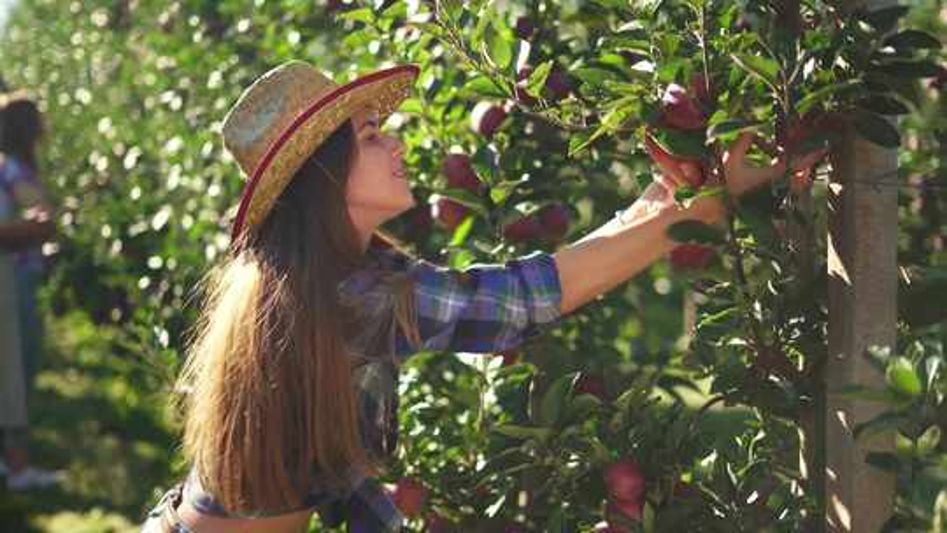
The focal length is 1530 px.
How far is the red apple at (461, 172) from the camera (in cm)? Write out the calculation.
Endpoints: (462, 153), (462, 189)
Actual size ≈ 5.9 cm
Size in the image = 189 - 153 = 36 px
Distance = focal length * actual size / size in the image = 1530 * 5.9 / 36 = 250.8 cm
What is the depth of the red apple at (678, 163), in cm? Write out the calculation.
Endpoints: (645, 146), (705, 180)
Actual size ≈ 8.5 cm
Size in the image = sqrt((705 - 645)^2 + (180 - 146)^2) = 69 px
Distance = focal length * actual size / size in the image = 1530 * 8.5 / 69 = 188.5 cm
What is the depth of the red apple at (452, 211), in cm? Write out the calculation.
Endpoints: (435, 200), (462, 222)
Actual size ≈ 5.9 cm
Size in the image = sqrt((462 - 435)^2 + (222 - 200)^2) = 35 px
Distance = focal length * actual size / size in the image = 1530 * 5.9 / 35 = 257.9 cm
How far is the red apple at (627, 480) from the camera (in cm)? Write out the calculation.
Endpoints: (626, 459), (625, 501)
Actual size ≈ 5.4 cm
Size in the image = sqrt((626 - 625)^2 + (501 - 459)^2) = 42 px
Distance = focal length * actual size / size in the image = 1530 * 5.4 / 42 = 196.7 cm
